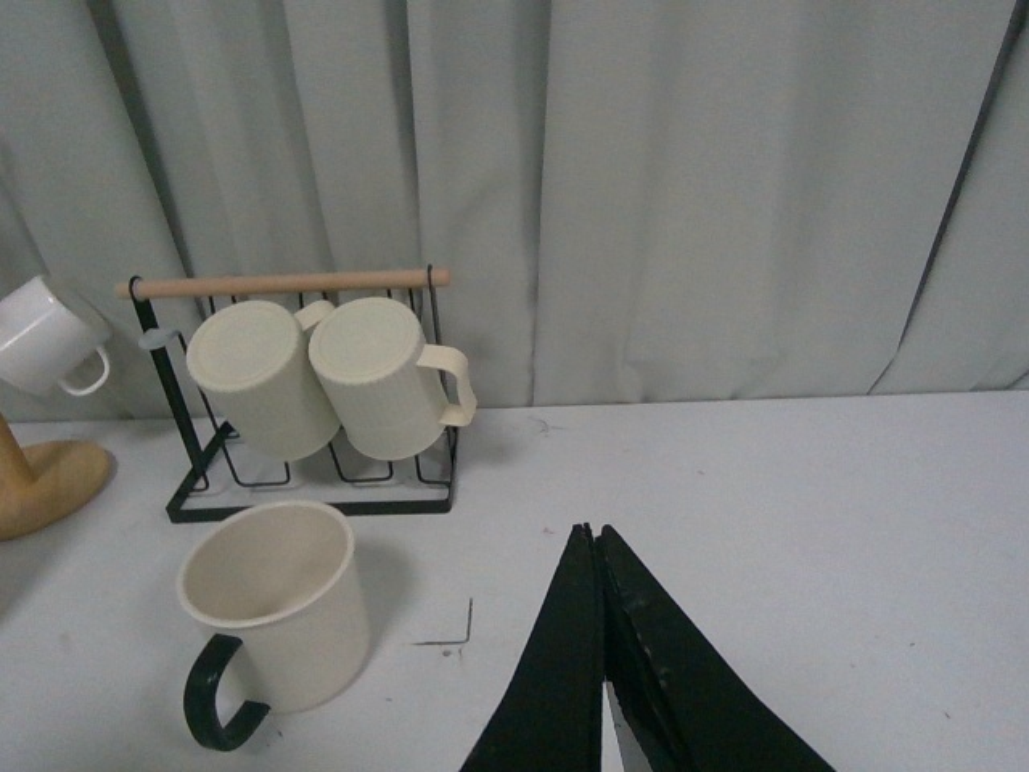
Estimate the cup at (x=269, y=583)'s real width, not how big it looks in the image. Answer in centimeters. Approx. 8.4 cm
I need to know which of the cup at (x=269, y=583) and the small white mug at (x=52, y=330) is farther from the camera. The small white mug
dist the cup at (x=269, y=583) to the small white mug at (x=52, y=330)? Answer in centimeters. Approx. 26.5 cm
